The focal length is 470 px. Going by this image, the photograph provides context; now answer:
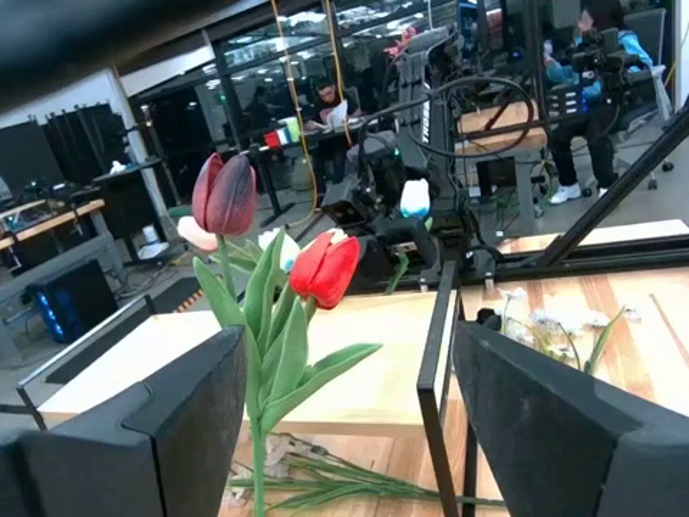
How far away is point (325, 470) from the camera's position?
0.478 metres

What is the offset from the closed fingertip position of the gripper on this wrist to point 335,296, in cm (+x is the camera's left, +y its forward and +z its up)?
(0.8, 16.0, -0.2)

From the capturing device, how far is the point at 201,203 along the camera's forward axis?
25.5cm

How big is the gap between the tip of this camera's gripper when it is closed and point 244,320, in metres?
0.173

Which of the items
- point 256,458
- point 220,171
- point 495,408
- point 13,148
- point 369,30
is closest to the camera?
point 495,408

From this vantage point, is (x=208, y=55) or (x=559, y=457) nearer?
(x=559, y=457)

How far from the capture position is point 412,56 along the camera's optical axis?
0.712 meters

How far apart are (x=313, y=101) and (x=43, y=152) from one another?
8.618ft

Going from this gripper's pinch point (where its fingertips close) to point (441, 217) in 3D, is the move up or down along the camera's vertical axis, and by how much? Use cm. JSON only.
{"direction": "up", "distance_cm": 8.3}

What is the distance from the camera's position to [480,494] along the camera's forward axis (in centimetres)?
42.0

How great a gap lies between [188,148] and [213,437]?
553.5 cm

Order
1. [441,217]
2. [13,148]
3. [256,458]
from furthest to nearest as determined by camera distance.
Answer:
[13,148], [441,217], [256,458]

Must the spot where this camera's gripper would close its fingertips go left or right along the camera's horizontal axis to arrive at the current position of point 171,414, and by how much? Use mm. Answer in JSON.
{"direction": "left", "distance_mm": 26}

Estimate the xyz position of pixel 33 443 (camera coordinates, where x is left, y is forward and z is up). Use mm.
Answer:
(24, 34, -14)

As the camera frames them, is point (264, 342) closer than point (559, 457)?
No

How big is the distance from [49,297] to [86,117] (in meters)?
1.969

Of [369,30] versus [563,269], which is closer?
[563,269]

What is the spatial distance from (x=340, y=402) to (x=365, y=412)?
0.080 feet

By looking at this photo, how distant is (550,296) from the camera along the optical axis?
707 mm

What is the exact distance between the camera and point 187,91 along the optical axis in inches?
197.55

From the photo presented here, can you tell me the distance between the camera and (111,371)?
486 millimetres

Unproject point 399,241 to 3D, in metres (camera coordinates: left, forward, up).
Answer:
(-0.061, 0.533, 0.018)

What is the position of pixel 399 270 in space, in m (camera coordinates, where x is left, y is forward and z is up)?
(-0.062, 0.543, -0.014)

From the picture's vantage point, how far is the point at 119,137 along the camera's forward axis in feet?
14.448

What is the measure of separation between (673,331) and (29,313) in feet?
12.134

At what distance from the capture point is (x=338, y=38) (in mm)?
4642

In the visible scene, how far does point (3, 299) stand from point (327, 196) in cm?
332.8
